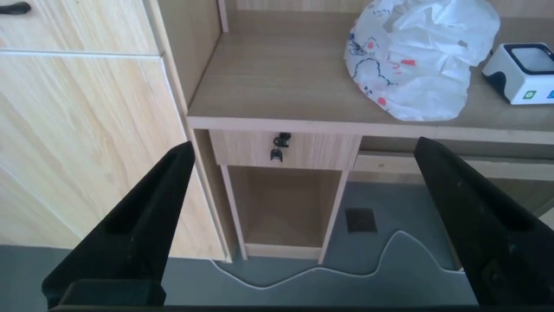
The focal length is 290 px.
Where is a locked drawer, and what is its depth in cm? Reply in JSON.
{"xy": [278, 150], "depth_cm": 52.9}
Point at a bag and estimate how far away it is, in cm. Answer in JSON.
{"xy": [418, 40], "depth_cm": 40.1}
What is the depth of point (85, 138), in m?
0.525
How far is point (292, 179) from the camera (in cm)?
104.4
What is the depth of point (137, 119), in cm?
48.4
